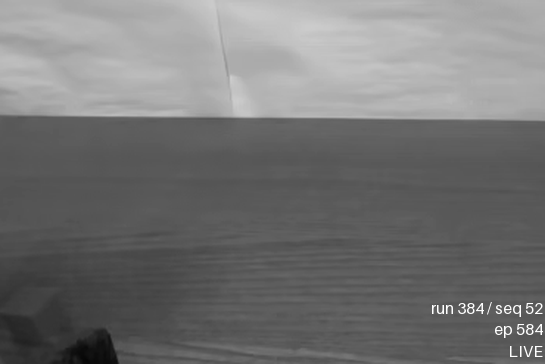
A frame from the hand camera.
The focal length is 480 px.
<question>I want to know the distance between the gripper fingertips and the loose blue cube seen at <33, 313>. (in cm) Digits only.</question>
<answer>30.7</answer>
